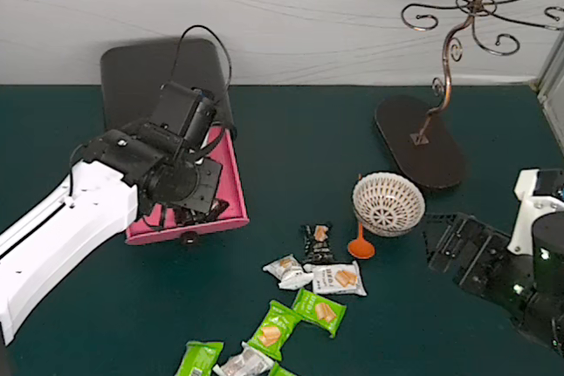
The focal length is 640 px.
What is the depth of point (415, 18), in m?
0.87
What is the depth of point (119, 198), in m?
0.58
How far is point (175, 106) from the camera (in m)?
0.68
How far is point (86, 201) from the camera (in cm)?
55.7
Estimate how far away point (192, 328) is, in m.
0.94
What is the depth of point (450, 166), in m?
1.11
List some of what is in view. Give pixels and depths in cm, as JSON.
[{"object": "white cookie packet", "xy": [249, 364], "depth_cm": 87.6}, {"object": "green cookie packet", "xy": [271, 336], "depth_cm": 91.1}, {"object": "black metal jewelry stand", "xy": [432, 161], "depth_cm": 111.0}]
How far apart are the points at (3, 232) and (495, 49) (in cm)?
64.6
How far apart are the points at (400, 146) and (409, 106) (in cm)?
10.6
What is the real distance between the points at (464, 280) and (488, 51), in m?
0.34
